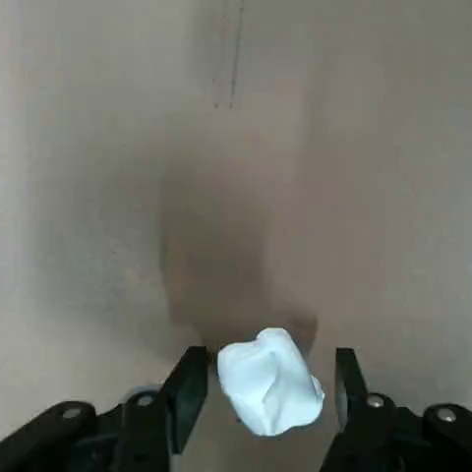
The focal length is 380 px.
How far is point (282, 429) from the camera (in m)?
0.141
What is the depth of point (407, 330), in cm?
16.4
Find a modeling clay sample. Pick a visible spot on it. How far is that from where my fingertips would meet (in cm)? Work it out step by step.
Where the fingertips would meet: pixel (272, 365), depth ~ 15.6 cm
Modeling clay sample: pixel (270, 381), depth ~ 13.8 cm
Ahead = object depth - fingertip depth = 13.8 - 15.6 = -1.8 cm
Right of the fingertips ~ 0.0 cm
Down from the fingertips ~ 0.0 cm
Straight-line distance = sqrt(ahead**2 + right**2 + down**2) = sqrt((-1.8)**2 + 0.0**2 + 0.0**2) = 1.8 cm
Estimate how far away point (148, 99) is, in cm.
12.8
